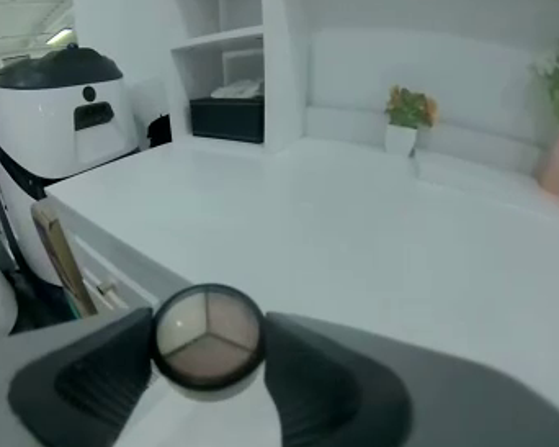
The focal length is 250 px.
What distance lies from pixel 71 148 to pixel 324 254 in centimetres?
79.3

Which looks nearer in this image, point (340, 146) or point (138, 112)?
point (340, 146)

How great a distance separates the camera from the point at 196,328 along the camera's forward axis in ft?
0.308

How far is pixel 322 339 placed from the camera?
0.080 metres

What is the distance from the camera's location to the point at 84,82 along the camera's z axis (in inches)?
21.34

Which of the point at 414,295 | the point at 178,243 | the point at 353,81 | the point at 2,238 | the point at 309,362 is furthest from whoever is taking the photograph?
the point at 2,238

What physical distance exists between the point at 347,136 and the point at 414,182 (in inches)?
10.52

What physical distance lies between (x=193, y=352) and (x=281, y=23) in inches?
21.67

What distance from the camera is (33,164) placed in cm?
49.0

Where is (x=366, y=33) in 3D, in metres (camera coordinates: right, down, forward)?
(0.240, -0.447, 0.511)

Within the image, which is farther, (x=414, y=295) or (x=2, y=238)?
(x=2, y=238)

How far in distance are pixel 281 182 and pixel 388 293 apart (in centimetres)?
23.7

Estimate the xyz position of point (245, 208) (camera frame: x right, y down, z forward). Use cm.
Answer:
(-4.3, -1.9, 32.0)

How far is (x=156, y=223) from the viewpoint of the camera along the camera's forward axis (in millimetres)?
273

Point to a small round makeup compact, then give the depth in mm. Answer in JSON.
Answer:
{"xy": [210, 339], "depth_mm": 93}

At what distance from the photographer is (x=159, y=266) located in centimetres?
22.0

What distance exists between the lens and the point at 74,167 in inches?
23.23

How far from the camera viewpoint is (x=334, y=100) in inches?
24.65
